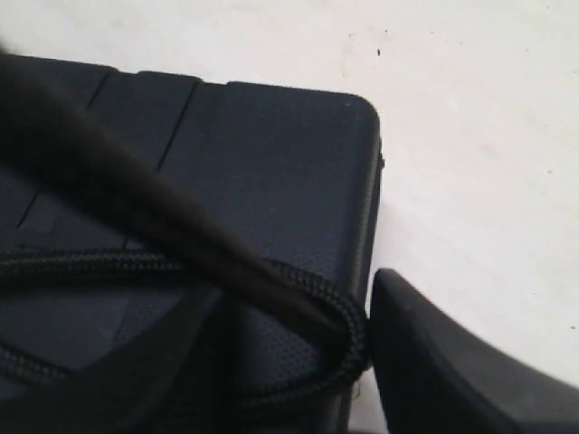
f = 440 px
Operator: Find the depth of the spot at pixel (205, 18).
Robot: About 11.7 inches.
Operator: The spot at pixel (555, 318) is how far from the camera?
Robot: About 7.2 inches.
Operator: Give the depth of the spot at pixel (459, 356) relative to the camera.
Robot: About 3.0 inches.
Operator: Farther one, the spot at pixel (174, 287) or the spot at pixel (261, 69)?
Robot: The spot at pixel (261, 69).
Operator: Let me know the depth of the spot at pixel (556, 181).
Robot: About 8.5 inches.
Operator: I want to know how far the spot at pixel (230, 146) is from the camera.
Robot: About 5.8 inches.
